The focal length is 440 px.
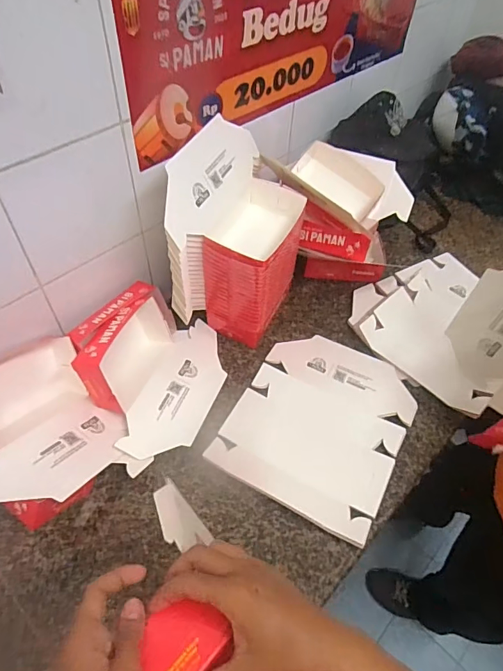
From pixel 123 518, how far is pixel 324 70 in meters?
0.938

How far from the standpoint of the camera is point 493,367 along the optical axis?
0.739 metres

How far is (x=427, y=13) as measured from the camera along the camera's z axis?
114.2 centimetres

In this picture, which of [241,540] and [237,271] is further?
[237,271]

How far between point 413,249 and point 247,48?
2.047ft

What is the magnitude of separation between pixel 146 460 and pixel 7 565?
242 mm

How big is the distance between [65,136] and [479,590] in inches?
62.21

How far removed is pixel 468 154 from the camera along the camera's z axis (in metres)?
1.201

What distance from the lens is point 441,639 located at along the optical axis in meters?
1.314

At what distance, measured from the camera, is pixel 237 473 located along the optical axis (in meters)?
0.737

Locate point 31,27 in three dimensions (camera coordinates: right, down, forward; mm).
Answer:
(-248, -346, 497)

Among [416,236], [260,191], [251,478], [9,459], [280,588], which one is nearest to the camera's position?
[280,588]

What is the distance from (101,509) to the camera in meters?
0.702

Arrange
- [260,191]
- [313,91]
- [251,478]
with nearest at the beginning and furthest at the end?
[251,478]
[260,191]
[313,91]

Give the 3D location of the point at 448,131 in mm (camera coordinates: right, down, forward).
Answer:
(531, -550, 1192)

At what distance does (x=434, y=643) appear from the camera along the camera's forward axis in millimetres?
1322

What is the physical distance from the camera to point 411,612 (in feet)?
4.527

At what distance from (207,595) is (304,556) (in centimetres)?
36.3

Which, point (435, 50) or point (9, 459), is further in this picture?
point (435, 50)

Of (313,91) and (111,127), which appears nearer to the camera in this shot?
(111,127)

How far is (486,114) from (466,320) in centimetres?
78.4

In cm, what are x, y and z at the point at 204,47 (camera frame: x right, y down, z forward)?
(-7.2, -44.0, 67.6)

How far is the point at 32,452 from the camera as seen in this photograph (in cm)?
65.4
